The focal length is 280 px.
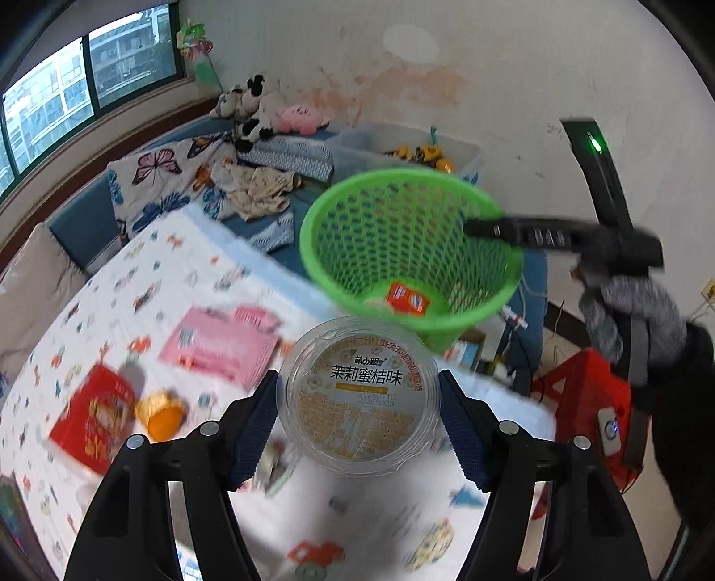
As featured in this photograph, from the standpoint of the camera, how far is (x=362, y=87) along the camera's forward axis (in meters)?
0.80

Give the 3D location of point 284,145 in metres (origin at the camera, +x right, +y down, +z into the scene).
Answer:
(-0.297, -0.653, 0.972)

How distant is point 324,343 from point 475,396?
0.537ft

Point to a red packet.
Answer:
(93, 415)

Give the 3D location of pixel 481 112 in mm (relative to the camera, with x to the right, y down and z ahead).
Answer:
(395, -607, 650)

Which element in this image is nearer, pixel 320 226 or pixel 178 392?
pixel 178 392

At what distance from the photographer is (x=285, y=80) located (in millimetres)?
922

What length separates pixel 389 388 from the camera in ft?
0.37

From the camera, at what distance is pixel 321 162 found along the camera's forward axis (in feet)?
2.95

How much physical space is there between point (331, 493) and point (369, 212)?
38.3cm

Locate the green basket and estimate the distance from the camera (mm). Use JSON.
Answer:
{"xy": [309, 250], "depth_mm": 297}

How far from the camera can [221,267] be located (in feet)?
1.07

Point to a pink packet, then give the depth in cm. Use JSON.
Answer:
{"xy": [223, 344], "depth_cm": 21.8}

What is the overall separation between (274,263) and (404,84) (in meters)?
0.85

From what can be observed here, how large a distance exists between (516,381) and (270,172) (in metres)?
1.08

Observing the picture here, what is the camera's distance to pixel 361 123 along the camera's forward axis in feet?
3.05

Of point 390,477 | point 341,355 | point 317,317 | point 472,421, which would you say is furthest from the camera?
point 317,317

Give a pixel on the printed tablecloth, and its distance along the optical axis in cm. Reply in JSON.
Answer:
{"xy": [380, 527], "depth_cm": 15.5}

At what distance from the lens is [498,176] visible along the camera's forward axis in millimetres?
768

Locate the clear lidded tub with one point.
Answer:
[357, 393]

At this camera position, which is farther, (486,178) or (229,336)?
(486,178)

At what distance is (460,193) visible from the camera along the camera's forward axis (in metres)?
0.36
